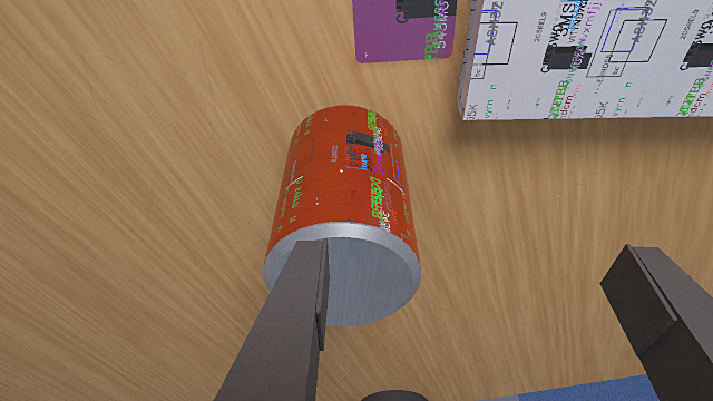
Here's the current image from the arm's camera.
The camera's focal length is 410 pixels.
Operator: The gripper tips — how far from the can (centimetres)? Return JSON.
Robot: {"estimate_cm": 8.5}
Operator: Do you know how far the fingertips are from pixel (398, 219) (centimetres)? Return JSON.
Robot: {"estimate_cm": 8.9}
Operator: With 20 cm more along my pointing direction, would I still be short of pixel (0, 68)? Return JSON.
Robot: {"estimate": false}
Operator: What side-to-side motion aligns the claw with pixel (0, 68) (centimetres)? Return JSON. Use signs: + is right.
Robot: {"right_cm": -23.3}
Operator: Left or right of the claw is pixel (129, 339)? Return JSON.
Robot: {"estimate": "left"}
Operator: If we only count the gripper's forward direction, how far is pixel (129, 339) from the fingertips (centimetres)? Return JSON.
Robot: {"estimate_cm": 15.2}
